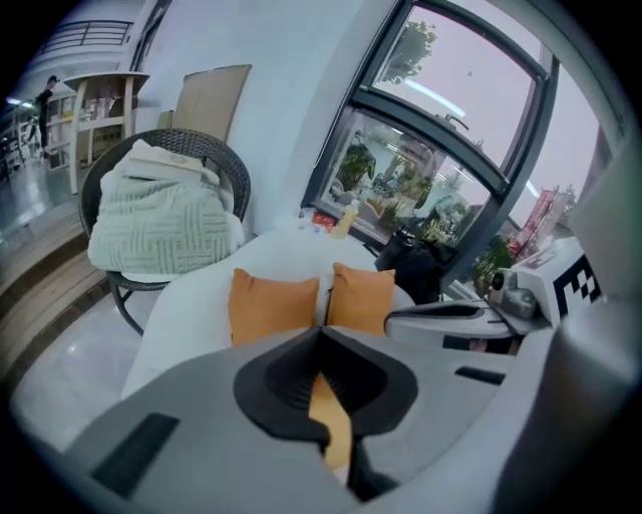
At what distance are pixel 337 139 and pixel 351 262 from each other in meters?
0.65

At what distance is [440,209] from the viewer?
26.59 inches

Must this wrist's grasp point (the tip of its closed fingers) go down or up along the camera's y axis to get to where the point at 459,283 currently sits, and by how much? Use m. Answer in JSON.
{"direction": "down", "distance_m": 0.147}

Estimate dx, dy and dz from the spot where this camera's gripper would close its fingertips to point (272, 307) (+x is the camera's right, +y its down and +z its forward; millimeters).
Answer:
(-87, 35, 124)

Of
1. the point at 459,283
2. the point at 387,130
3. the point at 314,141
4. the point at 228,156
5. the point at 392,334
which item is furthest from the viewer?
the point at 459,283

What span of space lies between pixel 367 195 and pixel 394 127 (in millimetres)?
391

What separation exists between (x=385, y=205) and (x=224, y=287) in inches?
33.40

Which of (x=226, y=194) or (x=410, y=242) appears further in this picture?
(x=226, y=194)

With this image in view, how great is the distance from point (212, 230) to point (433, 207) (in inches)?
37.98

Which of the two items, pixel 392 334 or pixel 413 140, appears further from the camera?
pixel 413 140

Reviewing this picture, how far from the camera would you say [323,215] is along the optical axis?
83.0 cm

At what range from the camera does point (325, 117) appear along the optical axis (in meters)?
0.49

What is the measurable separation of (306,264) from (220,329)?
0.26 meters

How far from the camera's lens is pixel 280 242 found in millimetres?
364

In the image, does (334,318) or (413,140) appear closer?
(334,318)

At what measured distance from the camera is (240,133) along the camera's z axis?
488 mm

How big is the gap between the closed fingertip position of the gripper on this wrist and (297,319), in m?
0.16

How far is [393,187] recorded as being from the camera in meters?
0.74

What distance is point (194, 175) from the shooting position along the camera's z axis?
32.5cm

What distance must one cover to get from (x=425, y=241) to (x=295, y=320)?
64.6 centimetres

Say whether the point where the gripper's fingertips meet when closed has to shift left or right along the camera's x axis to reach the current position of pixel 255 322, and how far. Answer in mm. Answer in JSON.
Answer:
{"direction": "left", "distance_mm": 113}

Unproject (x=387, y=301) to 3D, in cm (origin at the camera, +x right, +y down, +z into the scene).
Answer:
(16.5, 11.7, 34.2)

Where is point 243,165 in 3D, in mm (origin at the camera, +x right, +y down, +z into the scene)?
(-280, -323, 469)

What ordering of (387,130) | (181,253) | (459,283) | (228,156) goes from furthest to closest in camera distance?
1. (459,283)
2. (387,130)
3. (228,156)
4. (181,253)

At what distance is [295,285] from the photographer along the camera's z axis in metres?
0.28

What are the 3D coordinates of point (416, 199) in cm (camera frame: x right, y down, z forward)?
(52.4, -29.7, 71.4)

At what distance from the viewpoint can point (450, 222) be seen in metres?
0.68
